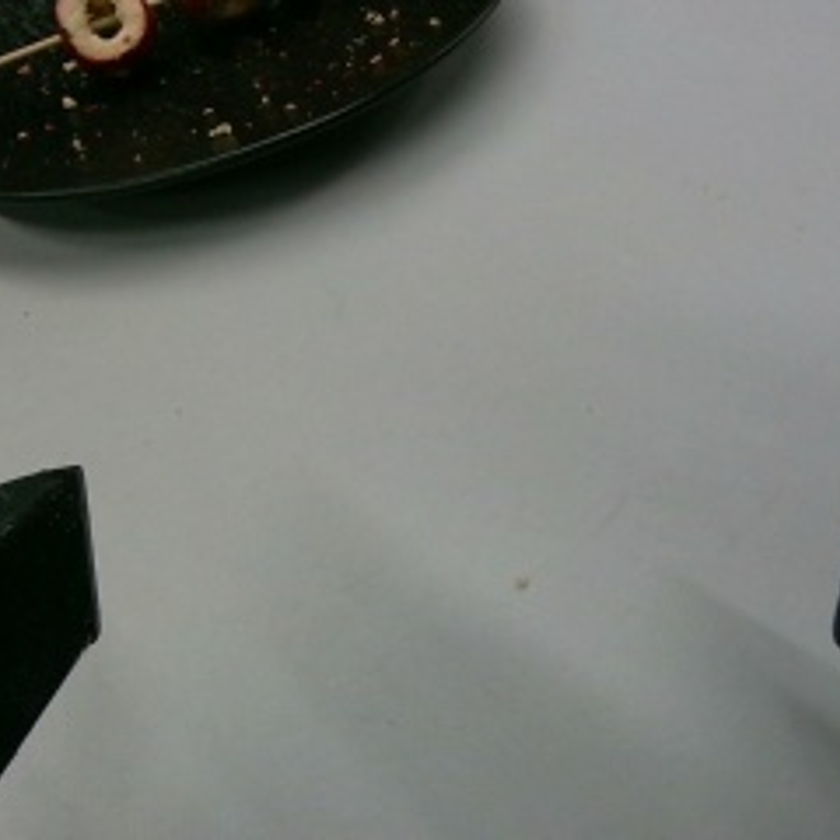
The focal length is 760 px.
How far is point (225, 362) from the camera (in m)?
0.17
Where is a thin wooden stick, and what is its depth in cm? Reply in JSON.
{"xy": [43, 43], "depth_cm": 25.6}
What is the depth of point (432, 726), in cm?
11.4
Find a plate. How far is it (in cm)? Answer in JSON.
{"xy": [47, 131], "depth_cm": 22.6}
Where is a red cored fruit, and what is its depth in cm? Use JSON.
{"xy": [92, 36], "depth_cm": 23.3}
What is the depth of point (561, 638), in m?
0.12
